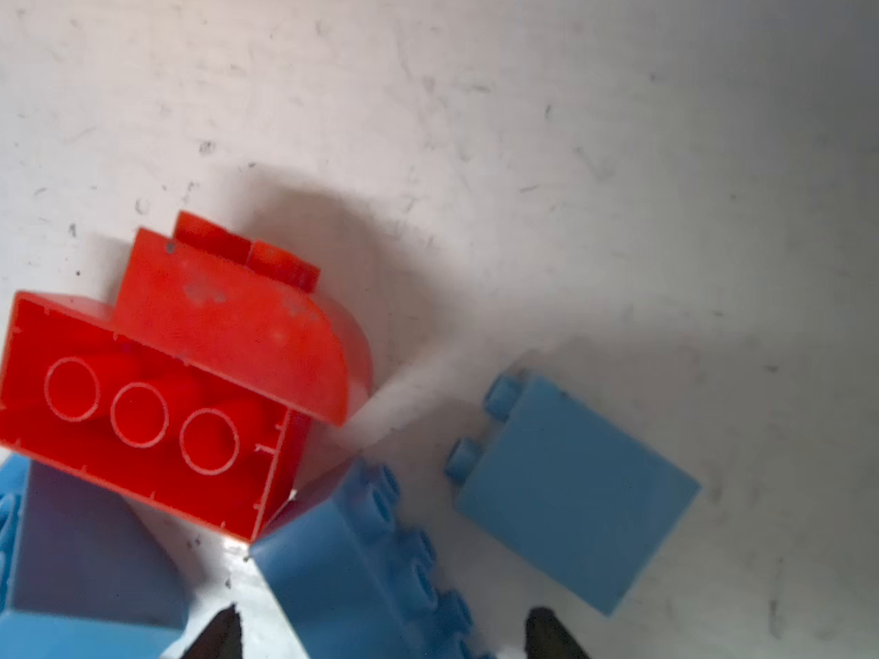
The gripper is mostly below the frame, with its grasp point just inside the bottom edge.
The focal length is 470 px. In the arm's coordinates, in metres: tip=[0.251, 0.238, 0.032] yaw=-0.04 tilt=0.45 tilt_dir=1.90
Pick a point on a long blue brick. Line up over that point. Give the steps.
Long blue brick: at (354, 606)
Where the gripper would land: (380, 632)
Error right in the image ≈ -0.003 m
Error up in the image ≈ 0.009 m
Image right, in the arm's axes = (cos(yaw), sin(yaw)) = (cos(-0.04), sin(-0.04)) = (0.999, -0.040)
Image up, in the arm's axes = (-sin(yaw), cos(yaw)) = (0.040, 0.999)
Move = error right · image right + error up · image up = -0.003 · (0.999, -0.040) + 0.009 · (0.040, 0.999) = (-0.003, 0.009) m
Target = tip + move = (0.251, 0.238) + (-0.003, 0.009) = (0.248, 0.247) m
Distance to move = √((-0.003)² + 0.009²) = 0.009 m
Lined up already (within 0.02 m)? 0.009 < 0.02, so yes
